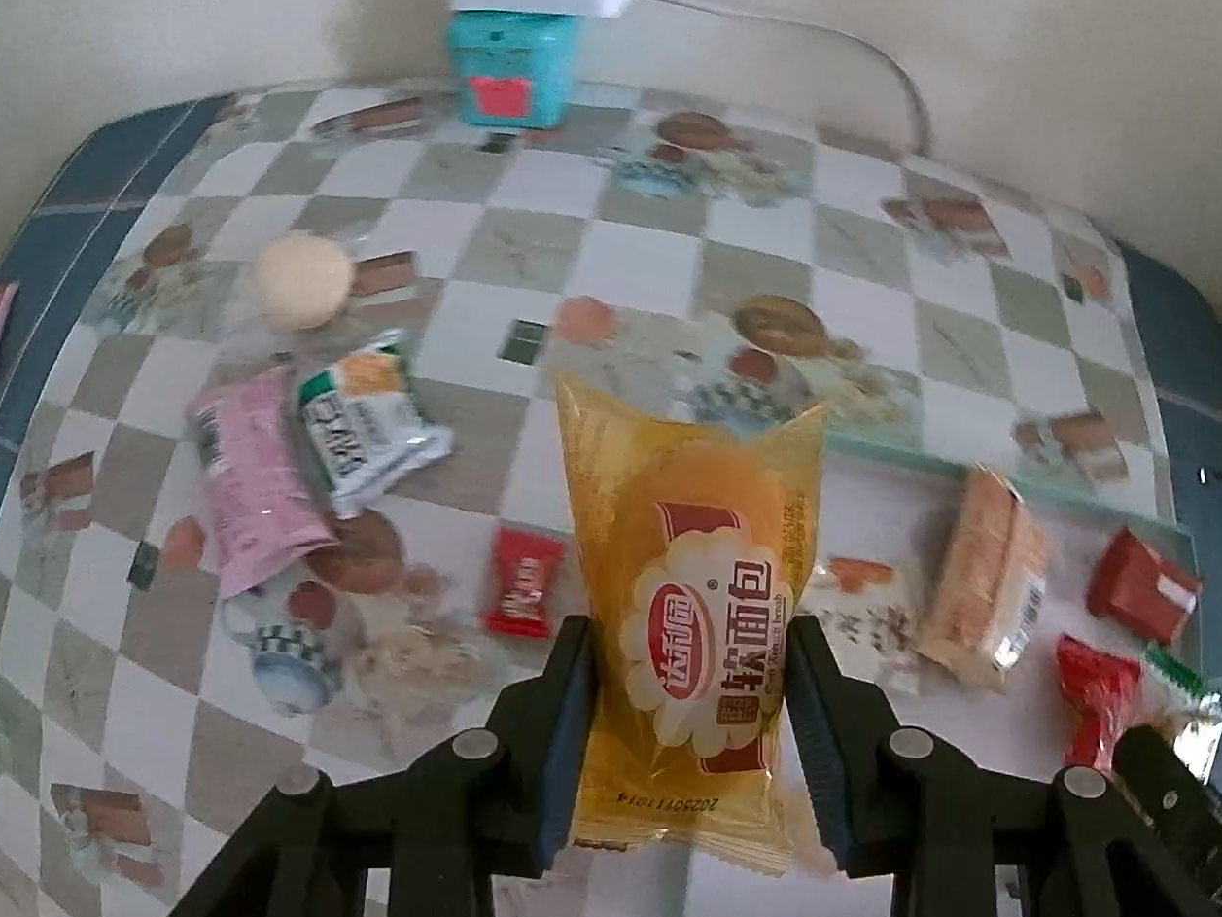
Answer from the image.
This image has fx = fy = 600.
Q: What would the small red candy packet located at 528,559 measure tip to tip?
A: Roughly 4.2 cm
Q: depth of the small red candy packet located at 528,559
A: Roughly 23.0 cm
